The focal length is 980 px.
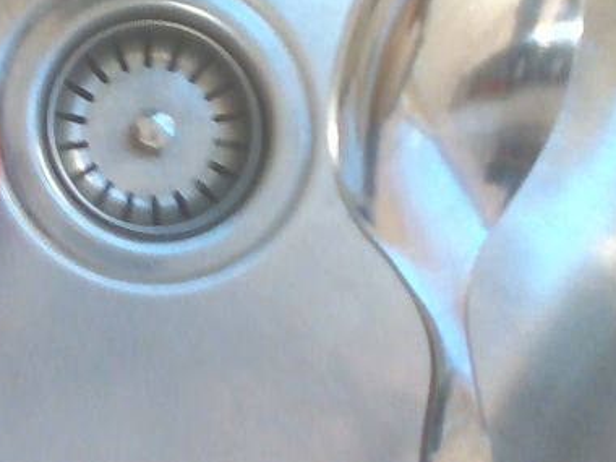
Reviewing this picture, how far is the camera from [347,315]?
0.361 m

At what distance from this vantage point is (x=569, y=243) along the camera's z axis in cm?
37.9

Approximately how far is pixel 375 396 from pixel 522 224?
0.084m

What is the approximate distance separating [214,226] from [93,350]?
0.203 feet

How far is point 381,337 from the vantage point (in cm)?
36.4

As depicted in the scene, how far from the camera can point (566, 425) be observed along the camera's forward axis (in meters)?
0.364

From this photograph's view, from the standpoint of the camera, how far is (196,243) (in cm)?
35.2

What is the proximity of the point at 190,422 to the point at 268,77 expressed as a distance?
0.416 ft

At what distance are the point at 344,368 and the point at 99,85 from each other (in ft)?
0.445

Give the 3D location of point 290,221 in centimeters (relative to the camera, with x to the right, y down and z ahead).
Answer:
(-0.6, -0.4, 35.8)

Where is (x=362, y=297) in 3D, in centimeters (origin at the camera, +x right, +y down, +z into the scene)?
(2.0, 2.4, 36.2)

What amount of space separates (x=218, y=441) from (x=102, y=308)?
6.2cm

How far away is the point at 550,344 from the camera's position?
37.4 centimetres

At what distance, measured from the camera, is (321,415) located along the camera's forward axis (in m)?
0.359

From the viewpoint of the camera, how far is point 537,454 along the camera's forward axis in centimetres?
36.2

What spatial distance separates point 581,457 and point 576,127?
0.120 metres

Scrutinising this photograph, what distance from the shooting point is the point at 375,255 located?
0.363 metres

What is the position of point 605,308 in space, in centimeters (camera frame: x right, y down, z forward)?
(10.9, 2.8, 37.6)
